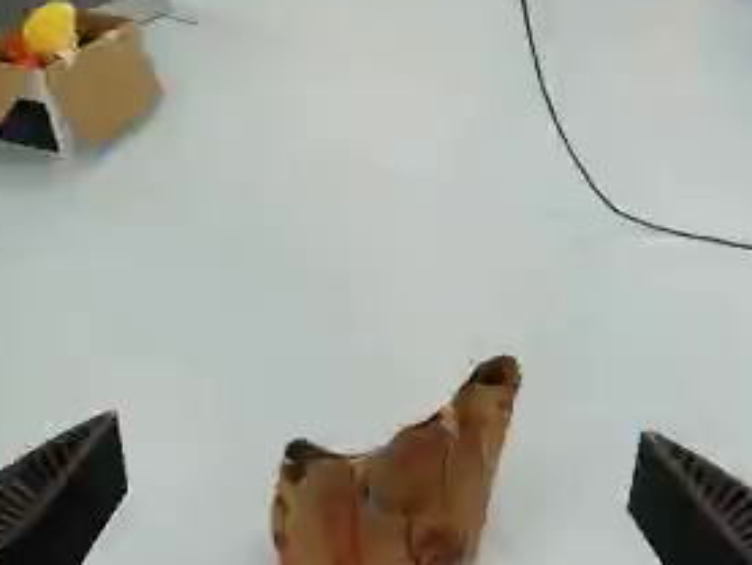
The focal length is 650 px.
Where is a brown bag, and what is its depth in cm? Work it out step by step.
Location: (365, 525)
Opposite edges: (278, 546), (501, 453)
Apparent size = √((501 − 278)² + (546 − 453)²) = 242 px
Physical size ≈ 33.4 cm
Depth = focal length × physical size ÷ apparent size = 650 × 33.4 ÷ 242 = 89.7 cm
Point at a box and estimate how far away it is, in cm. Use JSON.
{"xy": [93, 99], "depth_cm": 191.9}
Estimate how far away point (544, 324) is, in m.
1.455
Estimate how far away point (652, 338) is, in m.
1.427
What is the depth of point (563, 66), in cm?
263.8
